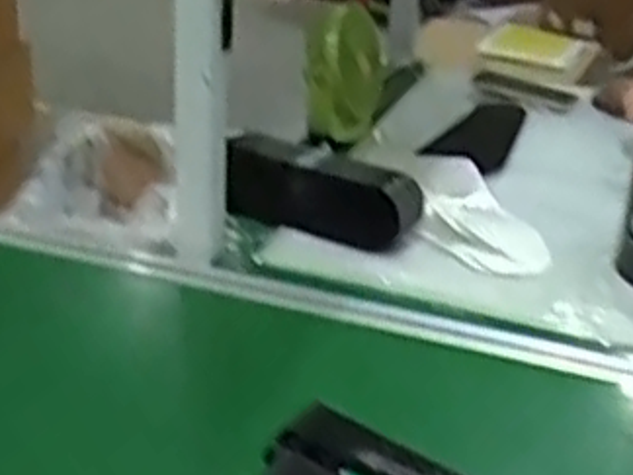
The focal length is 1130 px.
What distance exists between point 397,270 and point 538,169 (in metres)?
0.33

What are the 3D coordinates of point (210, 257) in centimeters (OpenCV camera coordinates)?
(-10.9, 2.0, 115.3)

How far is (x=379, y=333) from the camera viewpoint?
42.59 inches

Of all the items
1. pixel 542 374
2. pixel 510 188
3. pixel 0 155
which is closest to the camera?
pixel 542 374

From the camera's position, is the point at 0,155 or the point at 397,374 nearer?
the point at 397,374

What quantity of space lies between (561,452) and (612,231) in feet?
0.93

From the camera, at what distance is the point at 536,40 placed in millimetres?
2711

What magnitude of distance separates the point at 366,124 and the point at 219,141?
0.40 metres

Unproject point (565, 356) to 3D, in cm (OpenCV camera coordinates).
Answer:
(22.9, 11.0, 104.1)

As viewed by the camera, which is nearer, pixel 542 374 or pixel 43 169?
pixel 542 374

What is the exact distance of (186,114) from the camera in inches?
44.24

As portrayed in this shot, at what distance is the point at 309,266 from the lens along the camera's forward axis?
1.19 m

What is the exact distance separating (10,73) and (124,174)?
39.4 centimetres

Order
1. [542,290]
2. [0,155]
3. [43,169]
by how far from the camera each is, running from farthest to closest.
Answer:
[0,155] > [43,169] > [542,290]

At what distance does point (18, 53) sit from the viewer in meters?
2.49

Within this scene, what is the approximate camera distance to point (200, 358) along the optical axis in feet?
3.56

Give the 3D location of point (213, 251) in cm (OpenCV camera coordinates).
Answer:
(-10.5, 1.4, 115.3)

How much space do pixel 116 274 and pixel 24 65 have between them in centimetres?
154.1

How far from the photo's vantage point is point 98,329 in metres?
1.06

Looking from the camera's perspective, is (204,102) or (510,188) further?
(510,188)

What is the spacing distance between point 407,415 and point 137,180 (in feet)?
4.38

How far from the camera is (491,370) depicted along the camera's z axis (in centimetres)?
106.1

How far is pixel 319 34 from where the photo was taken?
143.0 centimetres
